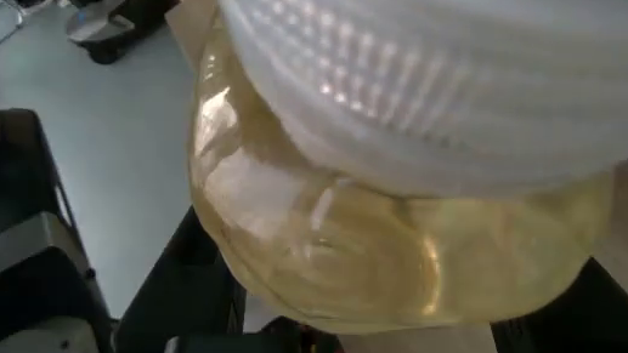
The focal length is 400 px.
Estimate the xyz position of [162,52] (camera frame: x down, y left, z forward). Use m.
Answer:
(-0.660, 0.804, 2.094)

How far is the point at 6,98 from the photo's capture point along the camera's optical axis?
242.6 centimetres

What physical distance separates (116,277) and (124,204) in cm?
31.6

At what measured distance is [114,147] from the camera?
189.9 cm

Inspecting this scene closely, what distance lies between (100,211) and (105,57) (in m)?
0.843

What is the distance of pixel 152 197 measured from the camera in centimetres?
168.4

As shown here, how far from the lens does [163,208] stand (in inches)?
64.58

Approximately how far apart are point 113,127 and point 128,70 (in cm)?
37.1

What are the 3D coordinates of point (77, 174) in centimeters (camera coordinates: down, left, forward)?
(-1.3, 112.8, 190.2)

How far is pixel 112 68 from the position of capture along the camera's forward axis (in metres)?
2.194

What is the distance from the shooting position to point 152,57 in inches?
82.90

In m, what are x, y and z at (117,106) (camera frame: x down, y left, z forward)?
(-0.364, 1.008, 2.035)

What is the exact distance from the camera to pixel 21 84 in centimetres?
246.2

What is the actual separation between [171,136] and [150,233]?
461mm

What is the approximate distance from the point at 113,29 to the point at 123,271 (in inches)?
44.81

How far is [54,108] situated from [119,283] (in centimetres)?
127.1

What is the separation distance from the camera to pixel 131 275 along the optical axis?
1528 millimetres

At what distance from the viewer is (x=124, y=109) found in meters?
2.002
